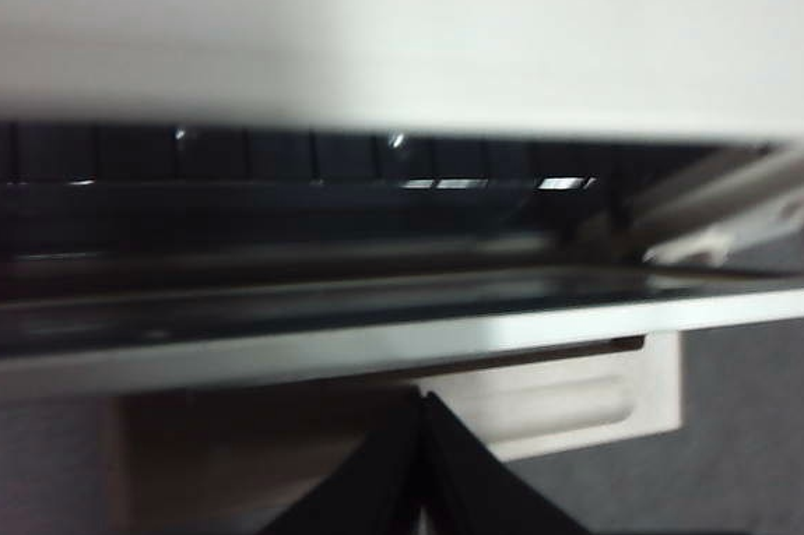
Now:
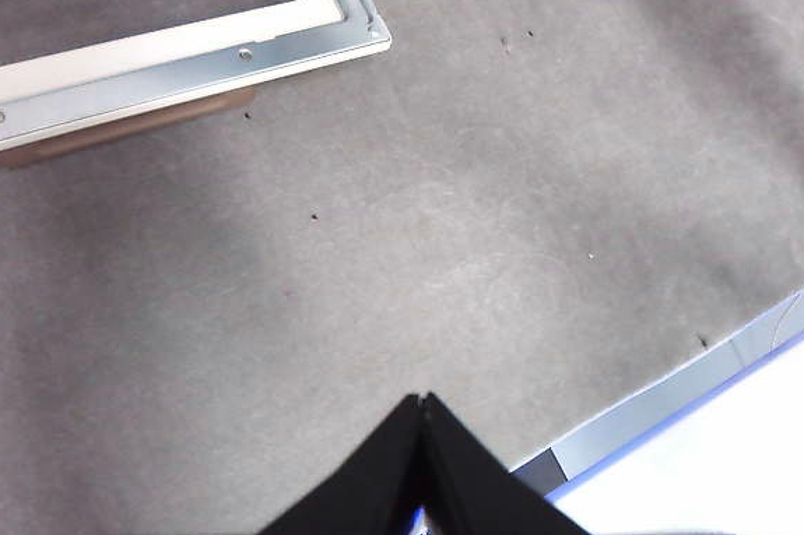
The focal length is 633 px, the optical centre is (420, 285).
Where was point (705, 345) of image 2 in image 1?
out of view
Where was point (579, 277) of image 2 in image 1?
out of view
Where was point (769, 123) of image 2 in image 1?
out of view
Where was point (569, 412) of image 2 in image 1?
out of view
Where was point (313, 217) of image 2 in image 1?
out of view
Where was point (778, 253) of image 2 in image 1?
out of view
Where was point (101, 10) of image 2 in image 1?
hidden
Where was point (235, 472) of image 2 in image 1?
out of view
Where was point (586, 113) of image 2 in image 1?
out of view
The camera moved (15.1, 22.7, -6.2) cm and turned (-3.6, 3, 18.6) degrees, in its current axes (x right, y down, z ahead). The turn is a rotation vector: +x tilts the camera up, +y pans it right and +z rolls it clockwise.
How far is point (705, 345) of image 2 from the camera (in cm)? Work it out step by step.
Match in image 1: out of view, so can't triangulate
Depth: about 43.7 cm
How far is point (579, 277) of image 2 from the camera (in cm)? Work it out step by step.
Match in image 1: out of view, so can't triangulate
Depth: about 42.1 cm
